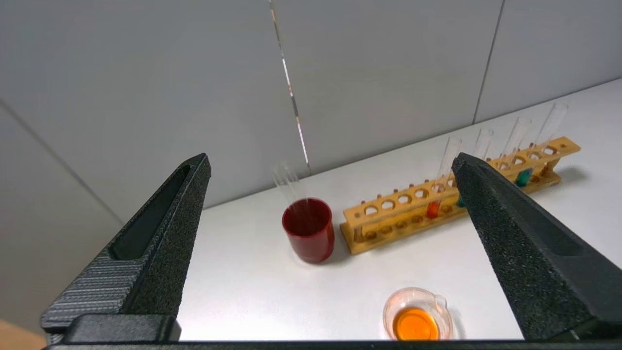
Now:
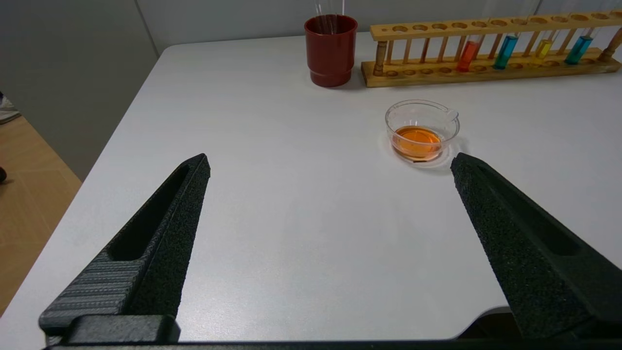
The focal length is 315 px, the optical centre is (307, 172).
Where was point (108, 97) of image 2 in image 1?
hidden
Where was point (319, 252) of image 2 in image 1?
out of view
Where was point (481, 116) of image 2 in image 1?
[462, 272]
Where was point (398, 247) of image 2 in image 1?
out of view
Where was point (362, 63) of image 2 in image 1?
[341, 226]
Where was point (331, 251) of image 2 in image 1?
out of view
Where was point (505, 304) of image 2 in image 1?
out of view
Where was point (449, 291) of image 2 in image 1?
out of view
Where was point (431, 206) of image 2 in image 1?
out of view
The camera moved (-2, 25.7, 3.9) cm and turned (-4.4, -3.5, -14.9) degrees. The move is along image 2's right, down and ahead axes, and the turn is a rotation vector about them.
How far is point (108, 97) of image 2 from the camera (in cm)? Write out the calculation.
Match in image 1: hidden, so can't triangulate
Estimated depth ≈ 78.4 cm
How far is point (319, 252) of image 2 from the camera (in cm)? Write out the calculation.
Match in image 1: out of view, so can't triangulate
Estimated depth ≈ 31.1 cm
